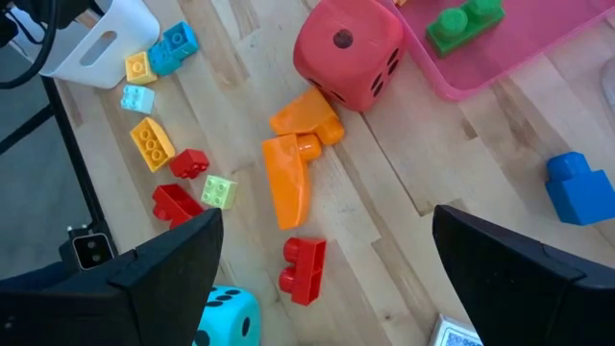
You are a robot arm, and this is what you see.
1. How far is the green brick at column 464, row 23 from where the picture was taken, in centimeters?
27.8cm
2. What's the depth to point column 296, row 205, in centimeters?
31.8cm
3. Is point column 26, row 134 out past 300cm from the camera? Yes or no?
no
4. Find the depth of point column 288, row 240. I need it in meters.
0.329m
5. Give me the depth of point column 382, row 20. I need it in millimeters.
261mm
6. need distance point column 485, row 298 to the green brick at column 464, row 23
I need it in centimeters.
27.3cm
